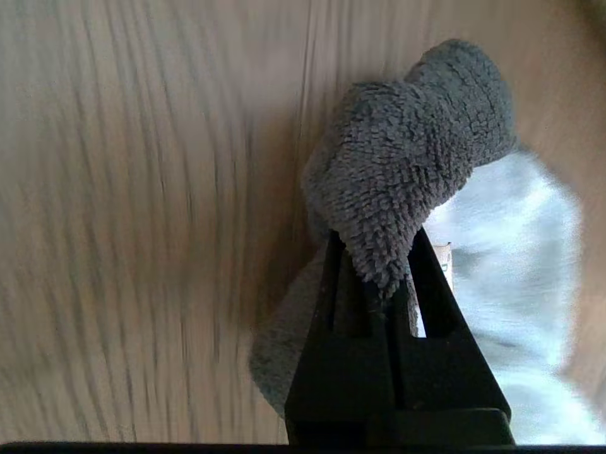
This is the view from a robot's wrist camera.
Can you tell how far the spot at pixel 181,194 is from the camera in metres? 0.157
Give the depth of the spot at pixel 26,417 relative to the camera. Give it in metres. 0.146
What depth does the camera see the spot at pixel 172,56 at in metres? 0.150
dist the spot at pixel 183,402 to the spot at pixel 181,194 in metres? 0.084
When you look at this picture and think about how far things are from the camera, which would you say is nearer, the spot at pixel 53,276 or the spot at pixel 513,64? spot at pixel 53,276
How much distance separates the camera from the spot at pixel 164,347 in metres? 0.162
